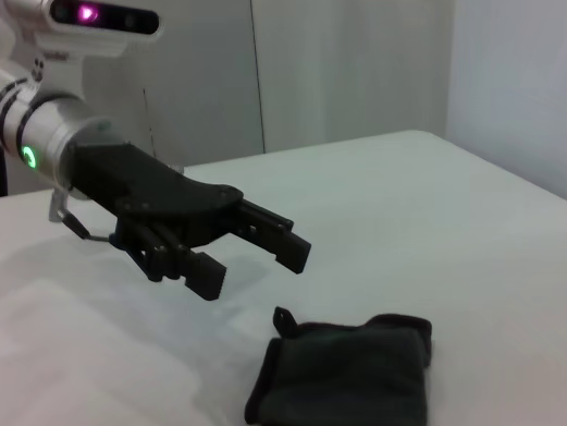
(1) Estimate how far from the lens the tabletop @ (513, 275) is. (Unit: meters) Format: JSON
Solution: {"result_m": 0.537}
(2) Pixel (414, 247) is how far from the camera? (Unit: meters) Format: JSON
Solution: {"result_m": 0.586}
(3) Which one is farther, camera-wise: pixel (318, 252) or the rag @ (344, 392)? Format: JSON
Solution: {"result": "pixel (318, 252)"}
